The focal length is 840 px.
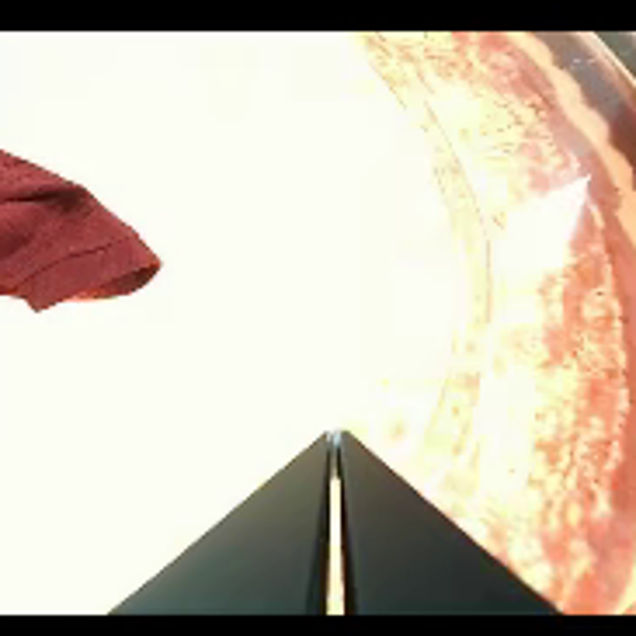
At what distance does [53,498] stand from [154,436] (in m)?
0.075

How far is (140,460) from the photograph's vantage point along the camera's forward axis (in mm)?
544

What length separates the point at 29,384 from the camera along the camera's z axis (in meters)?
0.556

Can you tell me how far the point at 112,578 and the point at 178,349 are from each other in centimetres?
16.5

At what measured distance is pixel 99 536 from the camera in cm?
51.3

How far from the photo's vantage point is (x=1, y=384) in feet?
1.810

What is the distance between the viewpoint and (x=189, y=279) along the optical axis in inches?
24.29

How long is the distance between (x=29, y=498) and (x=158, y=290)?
0.569 feet

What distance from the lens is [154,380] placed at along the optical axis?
1.887 ft

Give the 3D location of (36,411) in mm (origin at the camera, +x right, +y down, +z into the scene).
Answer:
(-186, 62, 548)

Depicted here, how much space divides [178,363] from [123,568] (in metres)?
0.147

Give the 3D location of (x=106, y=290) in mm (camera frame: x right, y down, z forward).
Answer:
(-149, -20, 586)

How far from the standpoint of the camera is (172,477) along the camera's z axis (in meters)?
0.540

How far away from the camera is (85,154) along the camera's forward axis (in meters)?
0.649

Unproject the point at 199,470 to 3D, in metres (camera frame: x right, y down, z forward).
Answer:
(-0.077, 0.100, 0.545)

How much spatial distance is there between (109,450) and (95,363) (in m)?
0.065

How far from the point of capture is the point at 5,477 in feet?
1.707

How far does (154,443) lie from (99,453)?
0.036m
